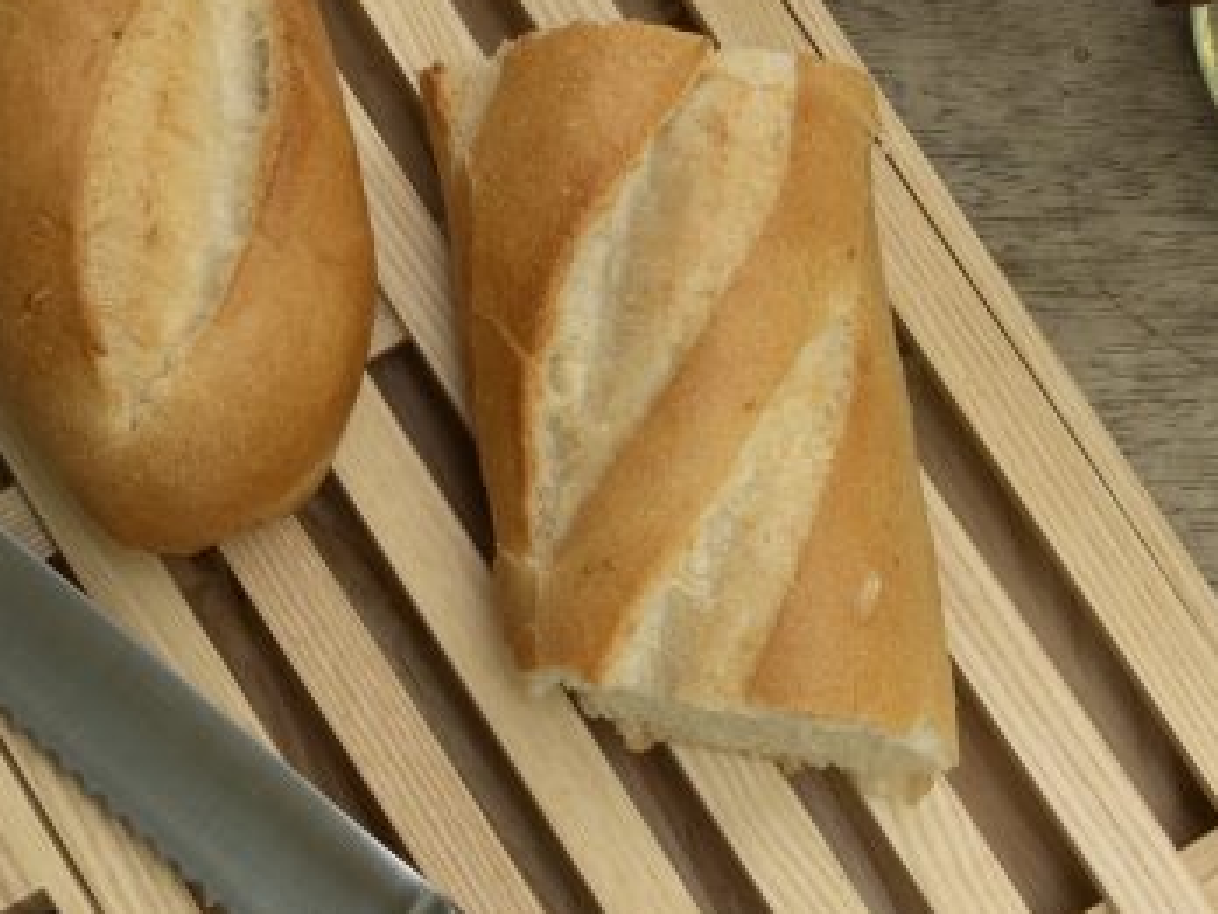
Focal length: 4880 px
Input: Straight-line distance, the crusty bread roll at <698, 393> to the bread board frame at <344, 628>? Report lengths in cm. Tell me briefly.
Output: It's about 8.7 centimetres.
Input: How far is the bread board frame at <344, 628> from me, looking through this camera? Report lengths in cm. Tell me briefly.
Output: Estimated at 93.0 centimetres.
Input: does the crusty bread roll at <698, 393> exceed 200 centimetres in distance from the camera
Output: No
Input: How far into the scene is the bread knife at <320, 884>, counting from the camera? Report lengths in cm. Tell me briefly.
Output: Somewhere near 90.2 centimetres.
